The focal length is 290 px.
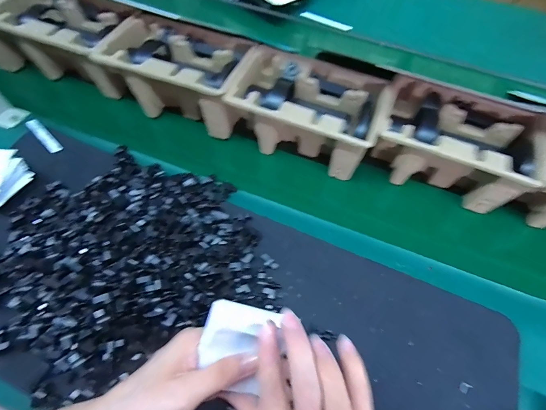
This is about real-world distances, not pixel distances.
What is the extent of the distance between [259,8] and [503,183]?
2.152ft

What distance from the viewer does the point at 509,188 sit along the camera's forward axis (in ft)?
1.291

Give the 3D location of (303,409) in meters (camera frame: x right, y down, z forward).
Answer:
(0.018, 0.116, 0.167)

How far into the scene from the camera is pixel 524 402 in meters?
0.338

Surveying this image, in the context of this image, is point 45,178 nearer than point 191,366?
No

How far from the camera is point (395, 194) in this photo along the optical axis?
1.701 feet

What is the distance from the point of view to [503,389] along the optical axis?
1.088ft

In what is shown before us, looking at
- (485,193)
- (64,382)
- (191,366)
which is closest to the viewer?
(191,366)

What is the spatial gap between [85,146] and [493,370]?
654mm

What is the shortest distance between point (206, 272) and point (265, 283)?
0.077 meters

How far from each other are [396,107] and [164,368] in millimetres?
476

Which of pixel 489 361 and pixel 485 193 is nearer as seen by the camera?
pixel 489 361

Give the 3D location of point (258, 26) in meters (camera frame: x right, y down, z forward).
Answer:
(-0.037, -0.488, 0.802)

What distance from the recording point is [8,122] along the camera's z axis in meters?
0.510

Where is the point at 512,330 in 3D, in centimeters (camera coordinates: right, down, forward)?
(31.8, 16.5, 37.5)

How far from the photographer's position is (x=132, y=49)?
0.480m

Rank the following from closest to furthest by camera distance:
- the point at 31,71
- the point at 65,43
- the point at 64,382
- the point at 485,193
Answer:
the point at 64,382, the point at 485,193, the point at 65,43, the point at 31,71

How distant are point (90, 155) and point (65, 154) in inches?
1.76

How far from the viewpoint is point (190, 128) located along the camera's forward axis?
1.825 ft

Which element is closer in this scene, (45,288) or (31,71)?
(45,288)

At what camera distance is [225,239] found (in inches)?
15.88

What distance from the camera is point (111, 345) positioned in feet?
1.087

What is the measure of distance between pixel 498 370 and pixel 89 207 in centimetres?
56.9
